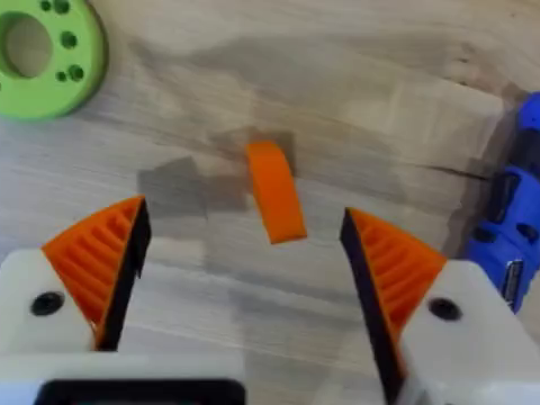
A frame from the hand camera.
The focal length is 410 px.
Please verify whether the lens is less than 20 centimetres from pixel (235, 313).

No

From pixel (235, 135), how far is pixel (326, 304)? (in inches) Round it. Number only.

6

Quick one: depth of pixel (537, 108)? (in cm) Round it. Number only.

28

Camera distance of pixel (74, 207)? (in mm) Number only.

281

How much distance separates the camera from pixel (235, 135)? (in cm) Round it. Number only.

28

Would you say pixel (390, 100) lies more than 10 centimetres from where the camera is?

Yes

